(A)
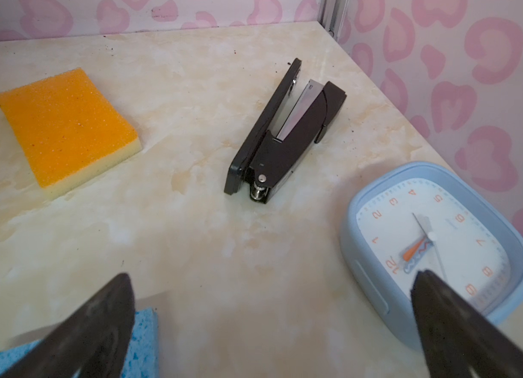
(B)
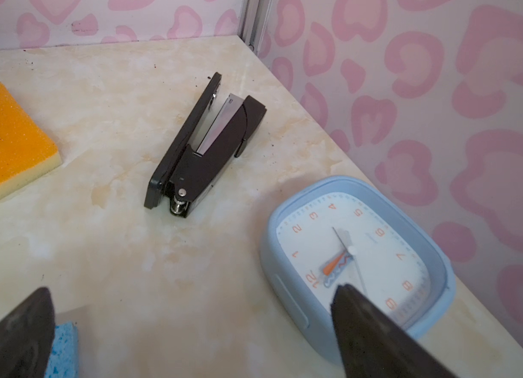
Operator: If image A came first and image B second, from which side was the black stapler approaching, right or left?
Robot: Right
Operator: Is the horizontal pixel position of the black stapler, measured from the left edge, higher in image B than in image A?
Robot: No
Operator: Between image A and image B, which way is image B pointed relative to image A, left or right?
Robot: Right
